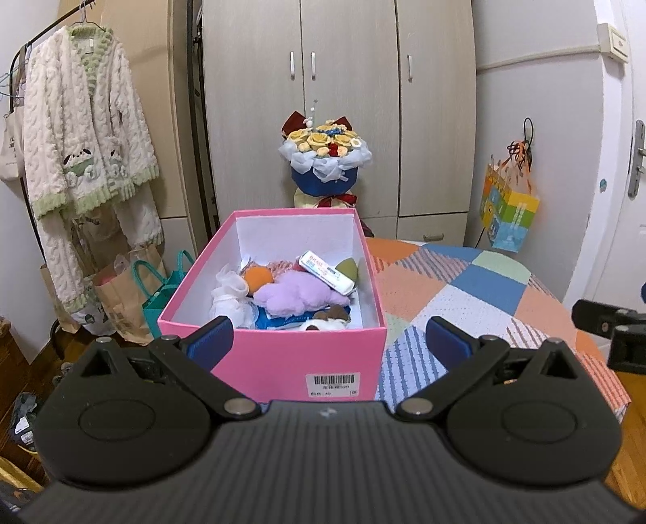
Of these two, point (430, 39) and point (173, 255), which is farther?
point (173, 255)

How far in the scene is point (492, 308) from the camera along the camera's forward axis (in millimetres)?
406

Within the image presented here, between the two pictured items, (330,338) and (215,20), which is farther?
(215,20)

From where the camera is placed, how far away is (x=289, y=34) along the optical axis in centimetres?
84.3

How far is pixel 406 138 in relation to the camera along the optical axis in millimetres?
1056

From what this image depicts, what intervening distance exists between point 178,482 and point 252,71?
109.5cm

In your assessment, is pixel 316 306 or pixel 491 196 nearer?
pixel 316 306

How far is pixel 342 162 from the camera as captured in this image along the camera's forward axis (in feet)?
2.632

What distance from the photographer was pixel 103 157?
2.503ft

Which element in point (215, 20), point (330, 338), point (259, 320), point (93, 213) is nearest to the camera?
point (330, 338)

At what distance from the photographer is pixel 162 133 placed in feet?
3.350

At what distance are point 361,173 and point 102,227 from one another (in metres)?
1.169

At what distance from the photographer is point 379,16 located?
0.839 meters

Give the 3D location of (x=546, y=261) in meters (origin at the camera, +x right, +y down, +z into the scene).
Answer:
(0.666, 0.041, 0.732)

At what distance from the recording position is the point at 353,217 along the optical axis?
0.481 m

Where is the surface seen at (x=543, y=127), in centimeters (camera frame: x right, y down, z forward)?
(66.2, -36.7, 68.7)

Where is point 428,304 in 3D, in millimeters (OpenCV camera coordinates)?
(153, 83, 425)

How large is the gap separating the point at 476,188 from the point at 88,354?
1348mm

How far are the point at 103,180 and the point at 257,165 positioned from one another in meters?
0.551

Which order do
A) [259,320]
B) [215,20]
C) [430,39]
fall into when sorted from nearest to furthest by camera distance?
[259,320]
[215,20]
[430,39]

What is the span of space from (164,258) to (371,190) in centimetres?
97.6

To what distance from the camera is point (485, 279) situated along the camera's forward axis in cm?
48.3

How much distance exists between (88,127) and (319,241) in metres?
0.836
